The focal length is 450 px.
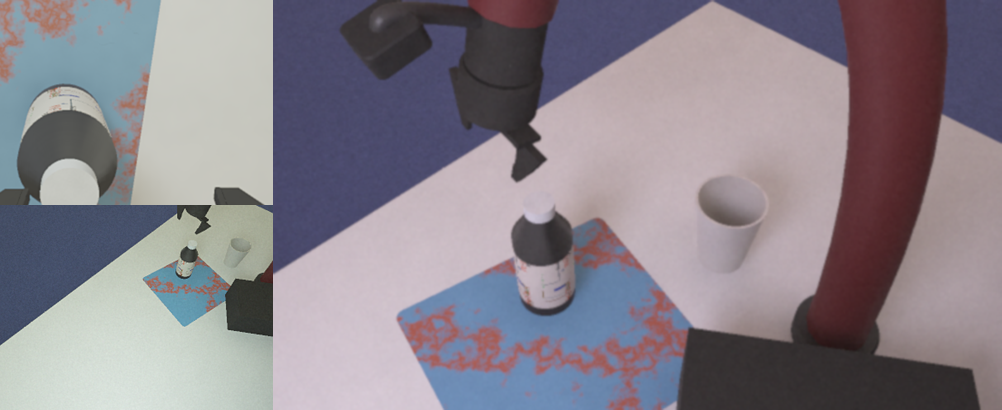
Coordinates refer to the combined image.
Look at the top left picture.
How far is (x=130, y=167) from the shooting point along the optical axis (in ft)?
1.282

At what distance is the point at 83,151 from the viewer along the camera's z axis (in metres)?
0.250

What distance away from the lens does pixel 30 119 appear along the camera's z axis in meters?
0.299

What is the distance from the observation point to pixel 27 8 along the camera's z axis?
13.70 inches

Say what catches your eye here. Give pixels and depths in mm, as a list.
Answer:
- bottle (66, 151): 246 mm

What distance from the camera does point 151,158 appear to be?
1.289 feet

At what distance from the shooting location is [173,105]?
1.265ft

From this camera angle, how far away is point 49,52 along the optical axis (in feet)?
1.174

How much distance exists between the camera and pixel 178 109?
38.7 centimetres
